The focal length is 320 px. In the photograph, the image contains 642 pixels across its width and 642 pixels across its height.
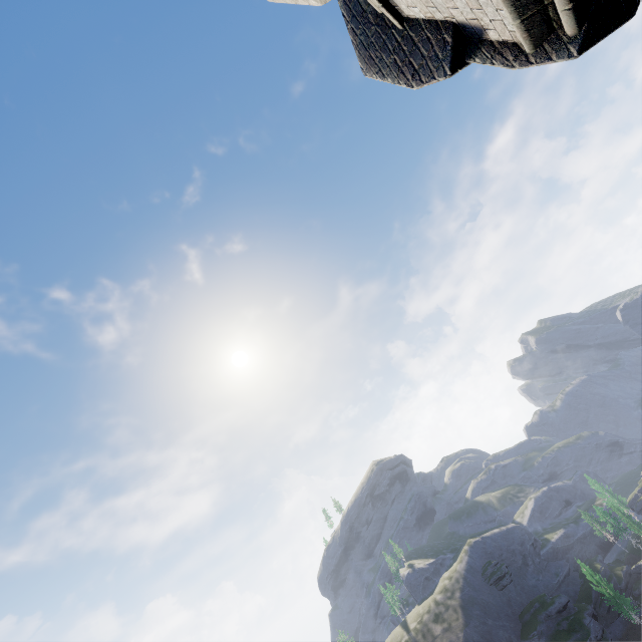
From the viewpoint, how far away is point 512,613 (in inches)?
3093

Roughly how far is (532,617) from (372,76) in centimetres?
11144

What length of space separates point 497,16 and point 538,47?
1.87ft

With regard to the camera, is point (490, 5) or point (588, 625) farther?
point (588, 625)

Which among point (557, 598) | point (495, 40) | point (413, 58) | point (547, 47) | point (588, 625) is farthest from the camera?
point (557, 598)

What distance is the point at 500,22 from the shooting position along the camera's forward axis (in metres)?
3.29

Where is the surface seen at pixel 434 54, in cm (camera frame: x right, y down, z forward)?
(144, -338, 407)

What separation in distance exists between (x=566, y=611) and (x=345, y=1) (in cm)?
11141

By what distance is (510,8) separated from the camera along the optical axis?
291 centimetres

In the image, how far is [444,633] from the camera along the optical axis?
77875 millimetres

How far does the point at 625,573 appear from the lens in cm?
7856

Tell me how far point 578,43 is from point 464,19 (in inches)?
46.5

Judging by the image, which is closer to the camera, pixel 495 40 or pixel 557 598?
pixel 495 40

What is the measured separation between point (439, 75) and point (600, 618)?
12104cm

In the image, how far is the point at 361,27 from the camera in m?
4.71

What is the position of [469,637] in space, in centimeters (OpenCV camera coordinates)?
(3469, 7370, 7475)

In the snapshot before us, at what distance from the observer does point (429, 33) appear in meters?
3.96

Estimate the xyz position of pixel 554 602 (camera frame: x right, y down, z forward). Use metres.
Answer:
(52.72, 63.61, 72.56)

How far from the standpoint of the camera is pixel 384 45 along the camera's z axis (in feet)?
15.0

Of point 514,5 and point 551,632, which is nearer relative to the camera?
point 514,5

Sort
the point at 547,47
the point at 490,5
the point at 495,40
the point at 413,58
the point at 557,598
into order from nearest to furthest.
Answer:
the point at 490,5, the point at 547,47, the point at 495,40, the point at 413,58, the point at 557,598

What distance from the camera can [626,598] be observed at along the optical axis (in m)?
68.8

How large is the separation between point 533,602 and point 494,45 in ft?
369
